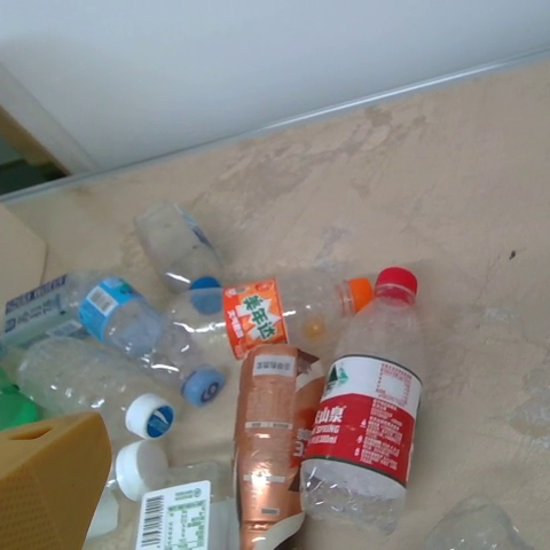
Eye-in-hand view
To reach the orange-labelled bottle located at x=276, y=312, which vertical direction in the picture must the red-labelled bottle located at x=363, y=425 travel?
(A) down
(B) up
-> (B) up
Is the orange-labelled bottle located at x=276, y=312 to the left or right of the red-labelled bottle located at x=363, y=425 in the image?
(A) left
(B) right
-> (A) left
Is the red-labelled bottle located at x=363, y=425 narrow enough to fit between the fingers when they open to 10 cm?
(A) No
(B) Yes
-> (B) Yes
